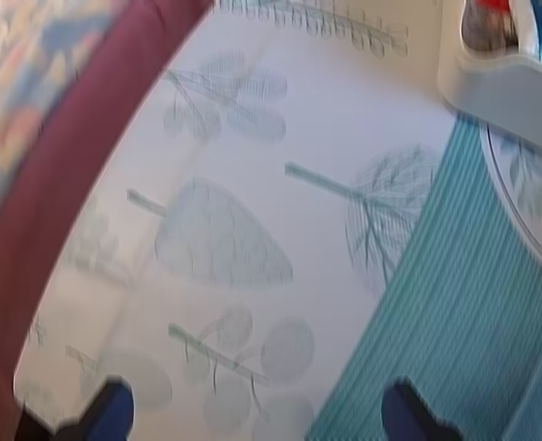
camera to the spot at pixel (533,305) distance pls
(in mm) 198 mm
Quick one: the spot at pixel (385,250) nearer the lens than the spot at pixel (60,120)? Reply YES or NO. YES
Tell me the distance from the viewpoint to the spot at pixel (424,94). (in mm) 239 mm
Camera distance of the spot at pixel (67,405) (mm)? 211 mm
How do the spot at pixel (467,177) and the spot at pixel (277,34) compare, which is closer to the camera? The spot at pixel (467,177)
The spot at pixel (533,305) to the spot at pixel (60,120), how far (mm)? 557 mm
